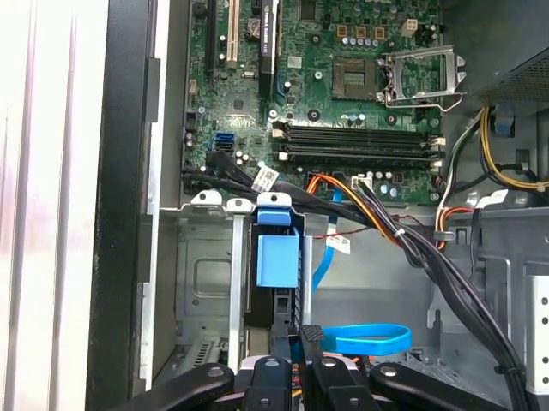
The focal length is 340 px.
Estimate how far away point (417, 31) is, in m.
0.33
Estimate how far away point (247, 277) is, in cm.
17.7
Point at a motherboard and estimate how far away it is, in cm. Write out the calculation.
Location: (292, 77)
Edge pixels: (187, 99), (435, 102)
Size in the image = sqrt((435 - 187)^2 + (102 - 99)^2) = 248 px
Real size: about 23.4 cm
Distance = focal length * real size / size in the image = 340 * 23.4 / 248 = 32.1 cm
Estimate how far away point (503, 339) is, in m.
0.21
